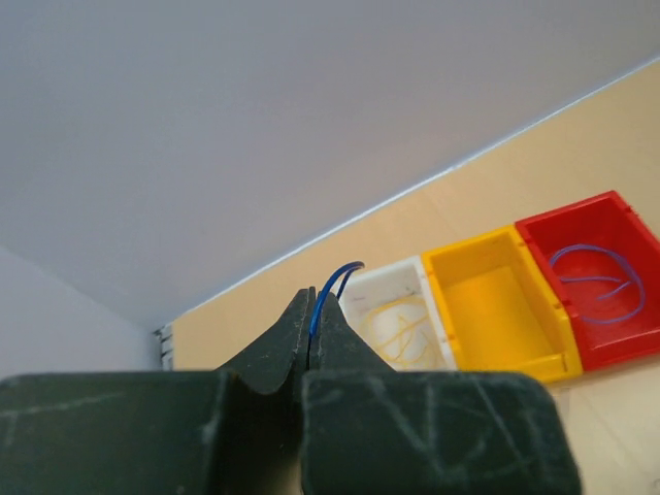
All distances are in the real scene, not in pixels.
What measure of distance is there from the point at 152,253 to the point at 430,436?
672 millimetres

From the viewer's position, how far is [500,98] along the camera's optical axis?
2.084ft

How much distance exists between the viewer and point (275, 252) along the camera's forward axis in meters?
0.718

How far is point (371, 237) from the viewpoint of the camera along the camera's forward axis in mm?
673

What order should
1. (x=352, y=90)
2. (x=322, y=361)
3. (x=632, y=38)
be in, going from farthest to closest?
(x=632, y=38), (x=352, y=90), (x=322, y=361)

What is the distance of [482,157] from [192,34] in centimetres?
48.4

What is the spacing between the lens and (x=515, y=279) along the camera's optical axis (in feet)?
1.754

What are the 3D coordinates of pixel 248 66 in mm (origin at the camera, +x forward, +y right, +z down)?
(483, -102, -225)

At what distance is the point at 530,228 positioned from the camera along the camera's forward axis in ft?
1.628

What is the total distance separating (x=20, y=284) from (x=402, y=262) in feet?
1.687

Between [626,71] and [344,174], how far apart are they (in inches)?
20.04

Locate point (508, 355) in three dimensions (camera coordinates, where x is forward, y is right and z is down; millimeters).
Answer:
(483, 212, 123)

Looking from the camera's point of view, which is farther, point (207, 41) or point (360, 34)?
point (360, 34)

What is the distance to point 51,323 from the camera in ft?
1.821

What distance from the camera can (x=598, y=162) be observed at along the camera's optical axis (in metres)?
0.595

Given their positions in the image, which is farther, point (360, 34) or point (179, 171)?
point (179, 171)

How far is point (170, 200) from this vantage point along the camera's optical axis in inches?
22.83
